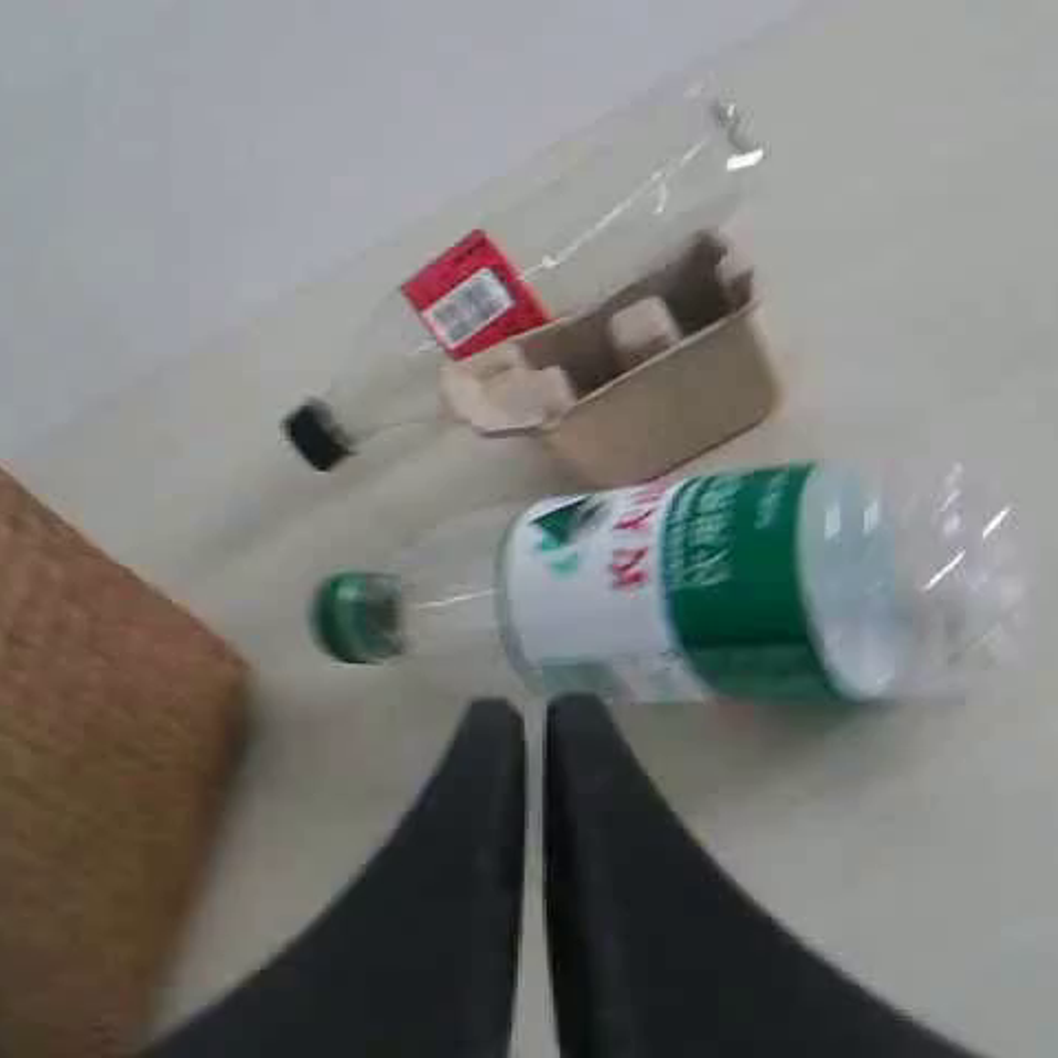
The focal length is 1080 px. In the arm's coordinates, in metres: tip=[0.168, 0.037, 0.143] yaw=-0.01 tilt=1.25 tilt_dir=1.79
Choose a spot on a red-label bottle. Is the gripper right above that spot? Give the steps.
Red-label bottle: at (479, 309)
Going straight down, the gripper lands: below the picture
Offset right in the picture ≈ -0.105 m
Offset up in the picture ≈ 0.323 m
Picture right, in the arm's axes = (cos(yaw), sin(yaw)) = (cos(-0.01), sin(-0.01)) = (1.000, -0.010)
Picture up, in the arm's axes = (-sin(yaw), cos(yaw)) = (0.010, 1.000)
Move = offset right × picture right + offset up × picture up = -0.105 × (1.000, -0.010) + 0.323 × (0.010, 1.000) = (-0.102, 0.324) m
Target = tip + move = (0.168, 0.037) + (-0.102, 0.324) = (0.066, 0.361) m
Distance to move = √((-0.102)² + 0.324²) = 0.340 m
Lined up (within 0.02 m)? 0.340 ≥ 0.02, so no
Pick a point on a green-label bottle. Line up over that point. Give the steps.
Green-label bottle: at (719, 583)
Going straight down, the gripper lands: below the picture
Offset right in the picture ≈ -0.014 m
Offset up in the picture ≈ 0.117 m
Picture right, in the arm's axes = (cos(yaw), sin(yaw)) = (cos(-0.01), sin(-0.01)) = (1.000, -0.010)
Picture up, in the arm's axes = (-sin(yaw), cos(yaw)) = (0.010, 1.000)
Move = offset right × picture right + offset up × picture up = -0.014 × (1.000, -0.010) + 0.117 × (0.010, 1.000) = (-0.013, 0.117) m
Target = tip + move = (0.168, 0.037) + (-0.013, 0.117) = (0.155, 0.154) m
Distance to move = √((-0.013)² + 0.117²) = 0.118 m
Lined up to begin with (within 0.02 m)? 0.118 ≥ 0.02, so no
